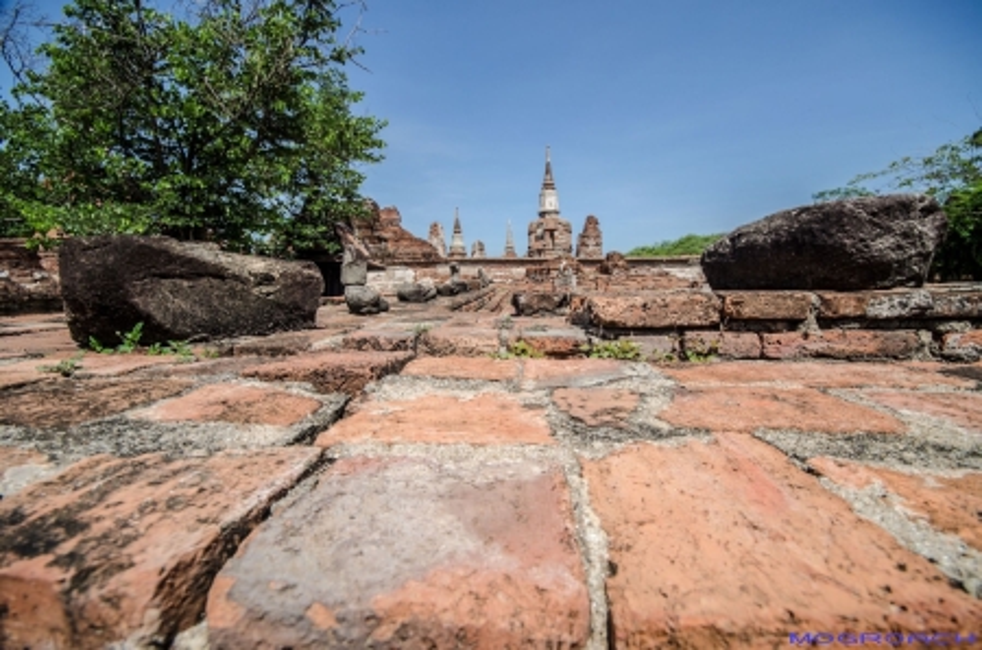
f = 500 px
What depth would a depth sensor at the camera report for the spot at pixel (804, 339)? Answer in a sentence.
From the lens, the spot at pixel (804, 339) is about 74.6 centimetres away.
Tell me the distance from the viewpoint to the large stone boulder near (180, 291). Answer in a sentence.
The large stone boulder near (180, 291) is at a depth of 82.4 centimetres.
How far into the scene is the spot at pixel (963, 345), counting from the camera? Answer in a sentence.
The z-distance from the camera to the spot at pixel (963, 345) is 73.0 centimetres.
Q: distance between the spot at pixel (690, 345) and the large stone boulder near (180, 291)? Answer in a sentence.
Between the spot at pixel (690, 345) and the large stone boulder near (180, 291), the distance is 82.4 centimetres.
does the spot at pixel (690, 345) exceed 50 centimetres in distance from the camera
Yep.
